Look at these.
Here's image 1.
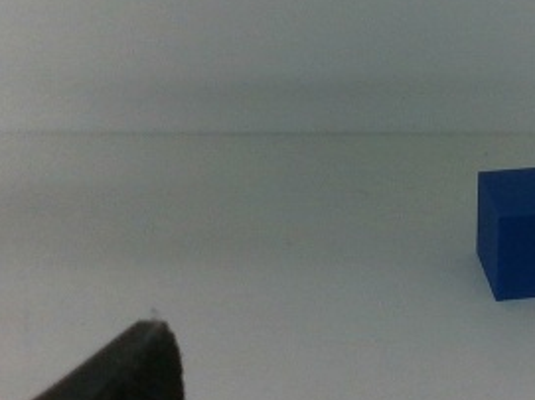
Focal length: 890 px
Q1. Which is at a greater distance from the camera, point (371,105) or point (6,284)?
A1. Point (371,105)

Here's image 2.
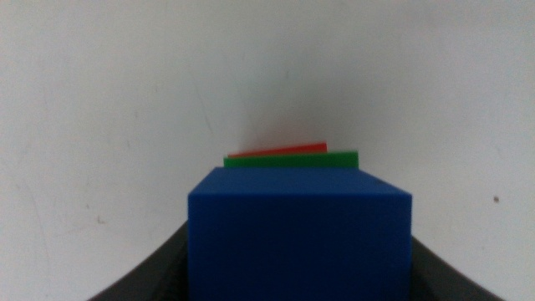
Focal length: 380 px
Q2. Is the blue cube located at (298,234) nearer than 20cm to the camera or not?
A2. Yes

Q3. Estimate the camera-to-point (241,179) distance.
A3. 13.5cm

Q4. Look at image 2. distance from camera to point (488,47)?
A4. 24.9cm

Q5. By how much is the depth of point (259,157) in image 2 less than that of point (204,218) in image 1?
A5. 33.5cm

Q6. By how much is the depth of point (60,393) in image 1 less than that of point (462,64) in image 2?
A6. 14.7cm

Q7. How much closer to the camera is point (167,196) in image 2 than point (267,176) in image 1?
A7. 37.3cm

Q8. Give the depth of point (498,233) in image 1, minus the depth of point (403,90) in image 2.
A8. 18.6cm

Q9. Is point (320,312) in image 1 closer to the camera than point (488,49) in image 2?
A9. No

